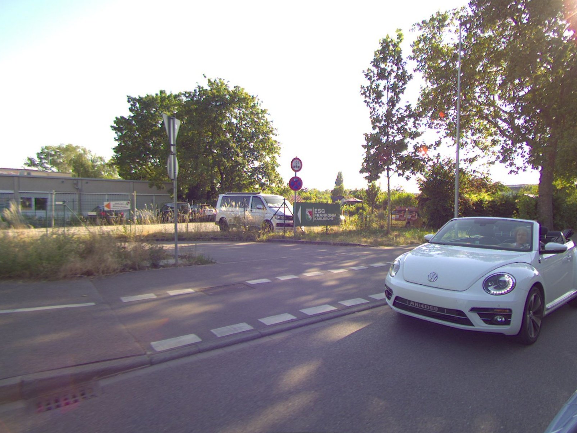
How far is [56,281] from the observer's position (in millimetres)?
6079

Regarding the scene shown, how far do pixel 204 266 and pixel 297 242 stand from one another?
19.4 feet

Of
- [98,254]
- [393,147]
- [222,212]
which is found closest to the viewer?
[98,254]

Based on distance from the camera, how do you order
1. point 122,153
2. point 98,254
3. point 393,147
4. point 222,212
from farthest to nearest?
point 122,153 > point 222,212 > point 393,147 > point 98,254

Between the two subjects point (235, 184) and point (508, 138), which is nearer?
point (508, 138)

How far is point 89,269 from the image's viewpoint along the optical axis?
691cm

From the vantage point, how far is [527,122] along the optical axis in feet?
61.7

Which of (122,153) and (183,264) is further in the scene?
(122,153)

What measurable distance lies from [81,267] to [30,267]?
759 mm

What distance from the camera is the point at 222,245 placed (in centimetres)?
1225

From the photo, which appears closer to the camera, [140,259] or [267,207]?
[140,259]

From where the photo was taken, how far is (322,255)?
9810 millimetres

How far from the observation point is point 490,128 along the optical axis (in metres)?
24.6

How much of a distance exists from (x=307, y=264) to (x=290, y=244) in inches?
171

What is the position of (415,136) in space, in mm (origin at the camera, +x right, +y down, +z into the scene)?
(5491, -3312, 15248)

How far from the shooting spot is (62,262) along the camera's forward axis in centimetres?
667

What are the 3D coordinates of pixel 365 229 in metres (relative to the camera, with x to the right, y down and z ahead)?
(3.81, 0.61, 17.41)

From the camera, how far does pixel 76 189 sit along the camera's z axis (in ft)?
115

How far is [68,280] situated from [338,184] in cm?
7111

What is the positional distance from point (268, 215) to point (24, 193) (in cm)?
2825

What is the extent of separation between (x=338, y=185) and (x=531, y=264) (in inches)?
2836

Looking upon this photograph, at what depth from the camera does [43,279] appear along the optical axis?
615 cm

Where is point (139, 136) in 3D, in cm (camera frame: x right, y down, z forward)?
(-1999, -1026, 4868)
